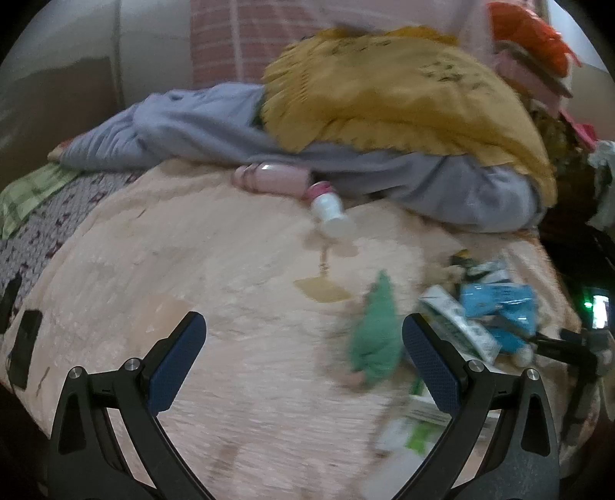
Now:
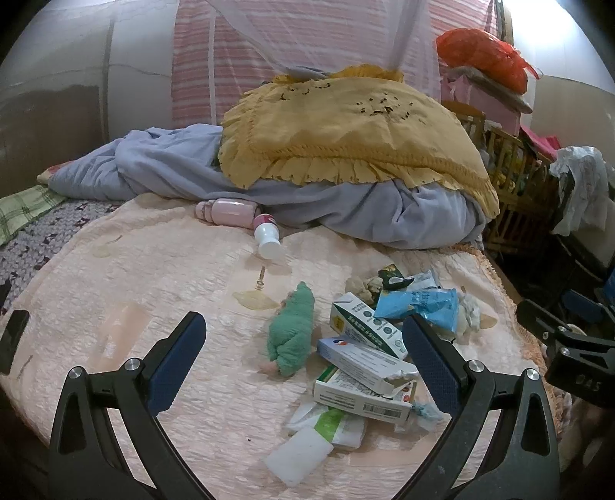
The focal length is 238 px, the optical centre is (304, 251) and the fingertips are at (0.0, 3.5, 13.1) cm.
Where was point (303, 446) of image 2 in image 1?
[403, 471]
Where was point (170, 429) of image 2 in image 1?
[235, 461]
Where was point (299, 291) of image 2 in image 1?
[381, 283]
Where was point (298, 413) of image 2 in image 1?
[387, 430]
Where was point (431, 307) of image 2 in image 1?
[513, 307]
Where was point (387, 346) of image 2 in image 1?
[475, 350]
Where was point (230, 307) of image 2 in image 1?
[293, 300]
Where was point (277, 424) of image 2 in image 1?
[364, 444]
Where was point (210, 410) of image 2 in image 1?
[285, 435]
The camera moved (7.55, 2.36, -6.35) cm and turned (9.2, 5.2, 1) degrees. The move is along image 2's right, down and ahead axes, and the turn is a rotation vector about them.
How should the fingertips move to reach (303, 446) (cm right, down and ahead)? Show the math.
Same point in image 1: (403, 471)
Lens distortion: too large to triangulate
Depth by eye ≈ 15.9 cm
Right of the camera ≈ -0.1 cm
Down from the camera ≈ 17.4 cm
From the fingertips = (right, down, depth) − fingertips = (-0.1, 17.4, 15.9) − (0.0, 3.5, 13.1) = (-0.1, 13.9, 2.8) cm
Would the fingertips close on that exact spot? no
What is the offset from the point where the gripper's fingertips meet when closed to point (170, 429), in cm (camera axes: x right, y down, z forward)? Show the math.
Same point in image 1: (235, 461)
Lens distortion: too large to triangulate
Depth by eye ≈ 17.3 cm
Right of the camera ≈ -14.8 cm
Down from the camera ≈ 19.6 cm
From the fingertips = (right, down, depth) − fingertips = (-14.8, 19.6, 17.3) − (0.0, 3.5, 13.1) = (-14.8, 16.1, 4.2) cm
Would the fingertips close on that exact spot? no
